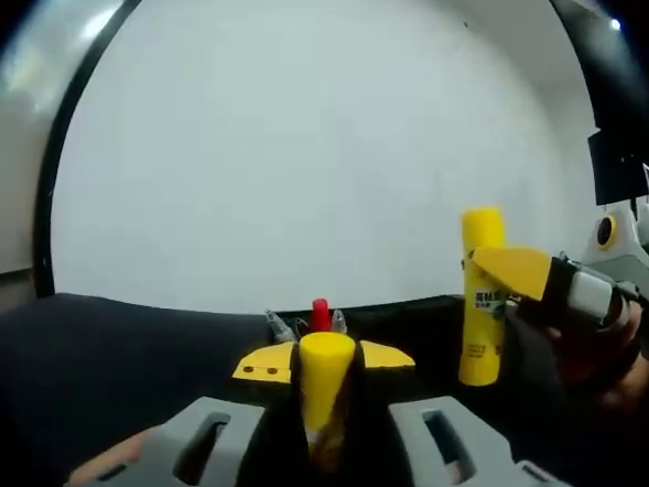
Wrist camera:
**The point at (148,248) or the point at (334,85): which one is farther away from the camera? Reply in plain English.**
Looks like the point at (334,85).

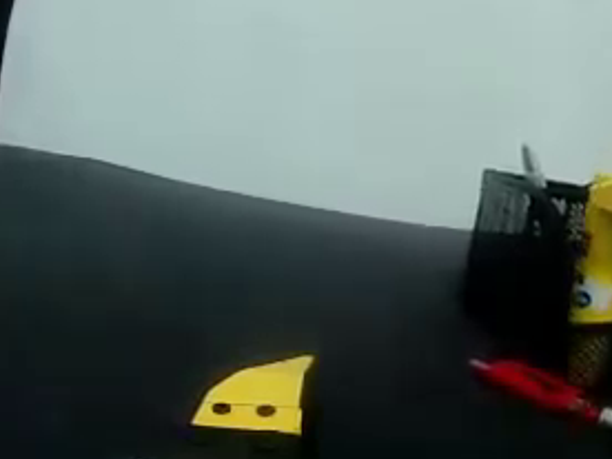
**The point at (182,409) or the point at (344,196): which one is farther away from the camera? Reply in plain English.**
Looks like the point at (344,196).

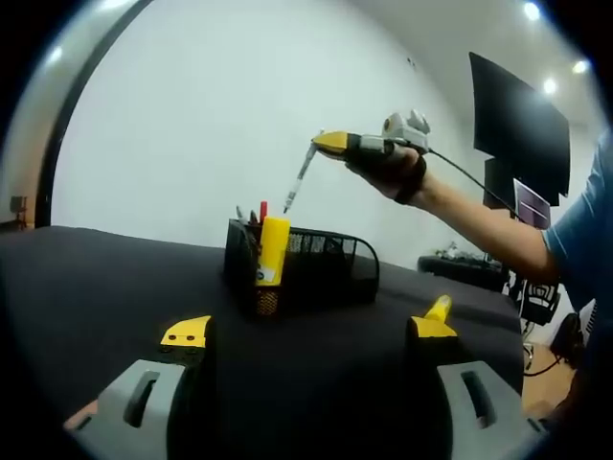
**The point at (329,122) or the point at (362,206): which one is farther away from the camera? Reply in plain English.**
Looks like the point at (362,206).

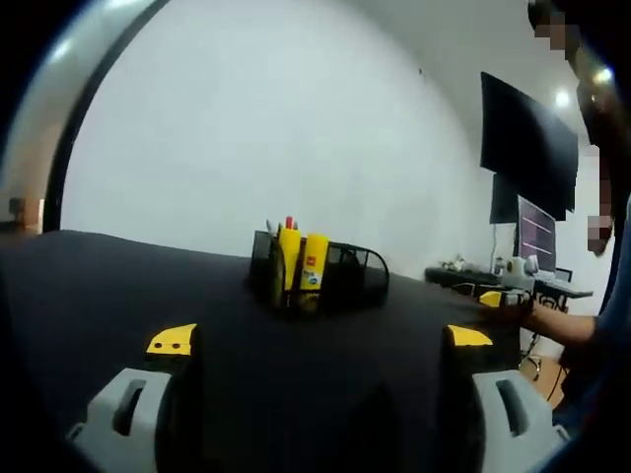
**The point at (466,269) or the point at (231,301): which one is farther away from the camera? Reply in plain English.**
Looks like the point at (466,269).

